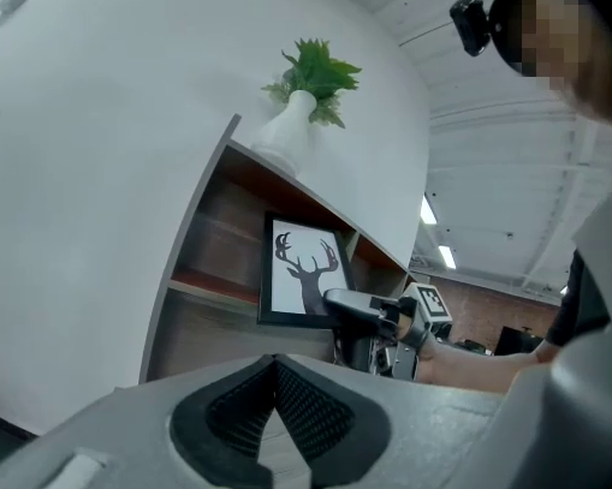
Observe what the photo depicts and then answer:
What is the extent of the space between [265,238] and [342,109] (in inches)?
22.07

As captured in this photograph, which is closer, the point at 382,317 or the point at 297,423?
the point at 297,423

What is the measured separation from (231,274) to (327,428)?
14.11 inches

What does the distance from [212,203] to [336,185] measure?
35.9 centimetres

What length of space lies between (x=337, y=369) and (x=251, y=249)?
34.1 cm

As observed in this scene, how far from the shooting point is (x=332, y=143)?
528 mm

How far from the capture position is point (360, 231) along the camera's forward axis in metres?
0.404

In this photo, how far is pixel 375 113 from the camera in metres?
0.673

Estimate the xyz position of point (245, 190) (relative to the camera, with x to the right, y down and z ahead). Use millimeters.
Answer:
(-125, -117, 368)

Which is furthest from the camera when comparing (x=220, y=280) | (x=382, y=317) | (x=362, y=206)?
(x=362, y=206)

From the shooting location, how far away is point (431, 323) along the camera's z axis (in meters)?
0.207

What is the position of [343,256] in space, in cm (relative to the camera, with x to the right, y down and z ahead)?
(6.4, 2.0, 31.3)

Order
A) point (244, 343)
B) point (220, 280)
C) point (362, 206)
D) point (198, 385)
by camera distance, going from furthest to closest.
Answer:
point (362, 206) > point (244, 343) > point (220, 280) > point (198, 385)

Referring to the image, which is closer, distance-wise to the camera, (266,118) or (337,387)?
(337,387)

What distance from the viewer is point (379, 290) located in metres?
0.621

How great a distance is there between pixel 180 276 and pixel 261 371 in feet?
0.728

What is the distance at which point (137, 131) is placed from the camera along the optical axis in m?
0.239

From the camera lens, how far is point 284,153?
0.288m

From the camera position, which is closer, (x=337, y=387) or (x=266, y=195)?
(x=337, y=387)

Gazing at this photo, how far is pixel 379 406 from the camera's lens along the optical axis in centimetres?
5.1

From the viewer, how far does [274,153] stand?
279 mm

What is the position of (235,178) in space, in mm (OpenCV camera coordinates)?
(-133, -131, 327)

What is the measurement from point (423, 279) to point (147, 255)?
37.70 inches
